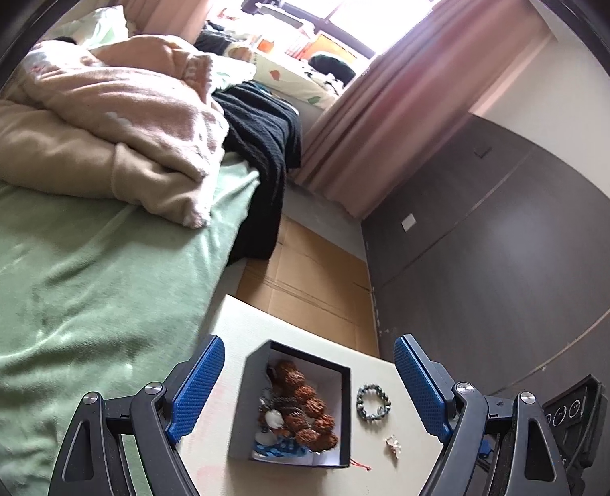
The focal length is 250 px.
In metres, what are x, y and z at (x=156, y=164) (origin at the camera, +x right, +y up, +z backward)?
(-0.194, 0.114, -0.270)

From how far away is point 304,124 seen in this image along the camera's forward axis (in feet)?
4.441

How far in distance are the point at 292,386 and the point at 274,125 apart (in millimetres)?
815

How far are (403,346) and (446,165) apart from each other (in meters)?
1.437

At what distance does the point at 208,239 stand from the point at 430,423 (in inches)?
13.07

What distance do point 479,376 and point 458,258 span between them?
0.494m

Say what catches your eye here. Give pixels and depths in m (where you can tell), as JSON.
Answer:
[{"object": "cream table", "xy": [298, 488]}, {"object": "red string", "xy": [362, 466]}, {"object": "black garment", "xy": [262, 159], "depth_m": 0.550}, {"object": "pink-beige blanket", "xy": [105, 123]}, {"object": "green sheet", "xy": [85, 292]}, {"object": "dark wardrobe", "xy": [507, 252], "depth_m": 0.677}]

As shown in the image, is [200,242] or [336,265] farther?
[336,265]

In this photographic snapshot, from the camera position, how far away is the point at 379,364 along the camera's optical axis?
0.352 metres

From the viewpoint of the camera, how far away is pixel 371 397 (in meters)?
0.299

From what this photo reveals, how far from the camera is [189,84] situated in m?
0.376

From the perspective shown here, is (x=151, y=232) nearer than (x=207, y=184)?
Yes

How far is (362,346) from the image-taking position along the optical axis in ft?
3.209

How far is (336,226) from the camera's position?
1550mm

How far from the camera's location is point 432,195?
3.972 ft

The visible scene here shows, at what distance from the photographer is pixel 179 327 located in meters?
0.226

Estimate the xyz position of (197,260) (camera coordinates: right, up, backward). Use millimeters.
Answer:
(-139, -14, -297)

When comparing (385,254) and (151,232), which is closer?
(151,232)
